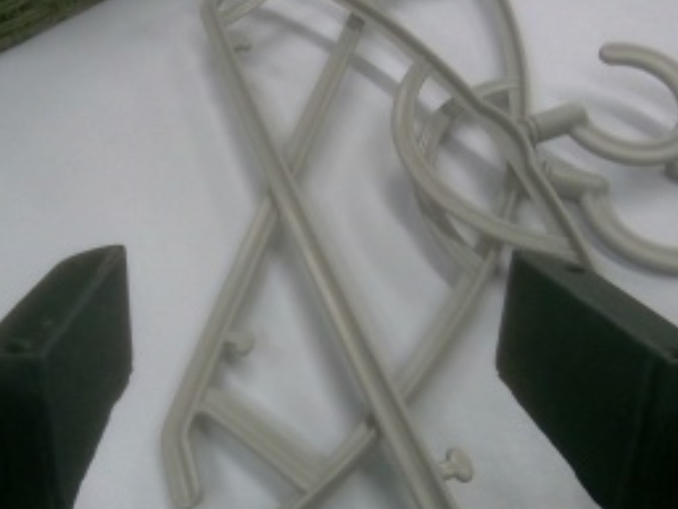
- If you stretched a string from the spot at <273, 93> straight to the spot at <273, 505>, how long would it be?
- 20.4 centimetres
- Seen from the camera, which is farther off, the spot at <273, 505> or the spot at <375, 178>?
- the spot at <375, 178>
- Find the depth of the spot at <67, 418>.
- 7.1 centimetres
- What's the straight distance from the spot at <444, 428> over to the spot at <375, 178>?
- 11.6 centimetres
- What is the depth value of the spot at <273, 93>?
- 30.3 centimetres
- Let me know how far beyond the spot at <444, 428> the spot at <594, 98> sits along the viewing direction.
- 9.3 centimetres
